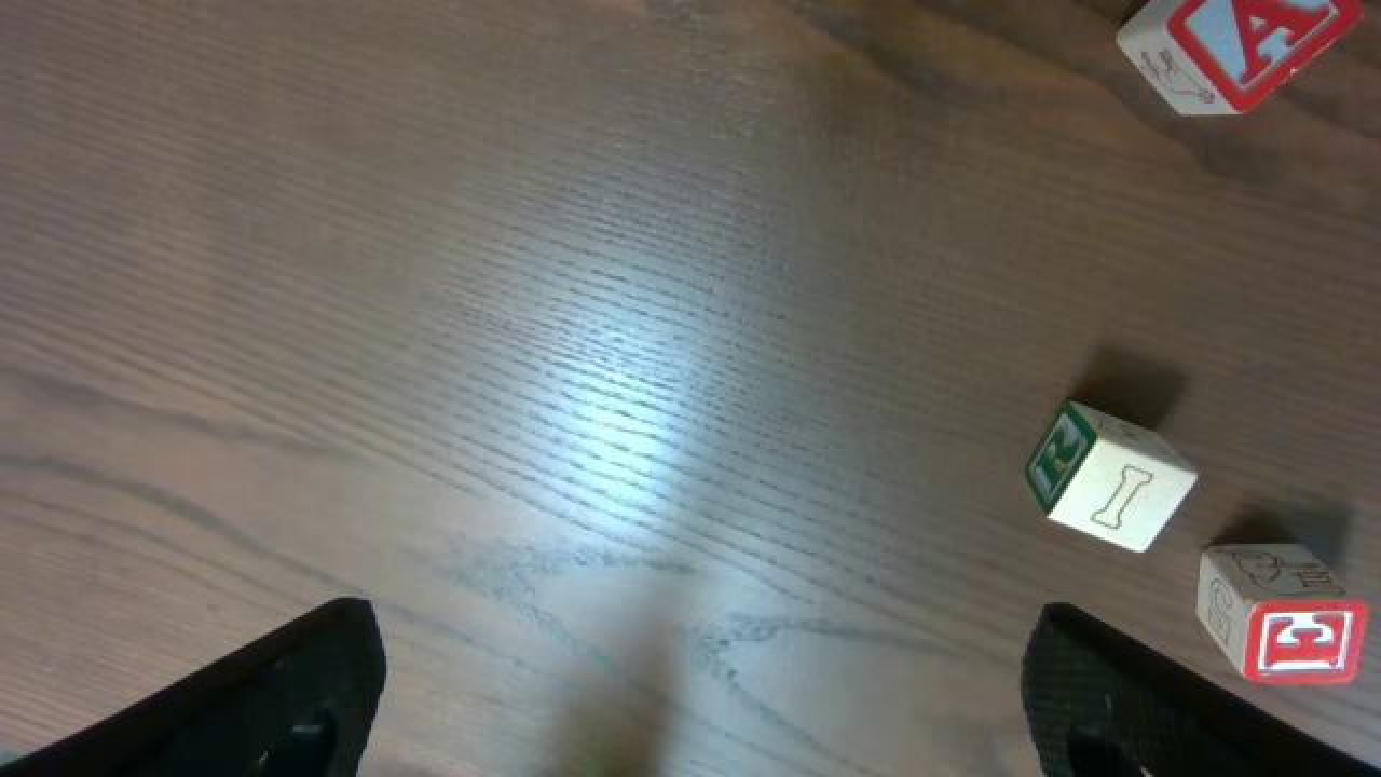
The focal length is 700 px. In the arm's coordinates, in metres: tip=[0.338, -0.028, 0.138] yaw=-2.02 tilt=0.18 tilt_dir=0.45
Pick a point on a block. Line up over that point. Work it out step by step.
Block: pixel (1282, 618)
Spot straight below the gripper: (756, 341)
Error right in the picture ≈ 0.160 m
Error up in the picture ≈ -0.068 m
Picture right, in the arm's axes = (cos(yaw), sin(yaw)) = (cos(-2.02), sin(-2.02)) = (-0.434, -0.901)
Picture up, in the arm's axes = (-sin(yaw), cos(yaw)) = (0.901, -0.434)
Move = error right × picture right + error up × picture up = 0.160 × (-0.434, -0.901) + (-0.068) × (0.901, -0.434) = (-0.131, -0.115) m
Goal = tip + move = (0.338, -0.028) + (-0.131, -0.115) = (0.207, -0.143) m
Length of the move = √((-0.131)² + (-0.115)²) = 0.174 m
Lined up before moving (within 0.02 m)? 0.174 ≥ 0.02, so no
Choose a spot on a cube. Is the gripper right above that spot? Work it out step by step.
Cube: pixel (1110, 478)
Spot straight below the gripper: (756, 341)
Error right in the picture ≈ 0.104 m
Error up in the picture ≈ -0.027 m
Picture right, in the arm's axes = (cos(yaw), sin(yaw)) = (cos(-2.02), sin(-2.02)) = (-0.434, -0.901)
Picture up, in the arm's axes = (-sin(yaw), cos(yaw)) = (0.901, -0.434)
Move = error right × picture right + error up × picture up = 0.104 × (-0.434, -0.901) + (-0.027) × (0.901, -0.434) = (-0.069, -0.082) m
Goal = tip + move = (0.338, -0.028) + (-0.069, -0.082) = (0.269, -0.110) m
Length of the move = √((-0.069)² + (-0.082)²) = 0.107 m
Lined up (within 0.02 m)? 0.107 ≥ 0.02, so no
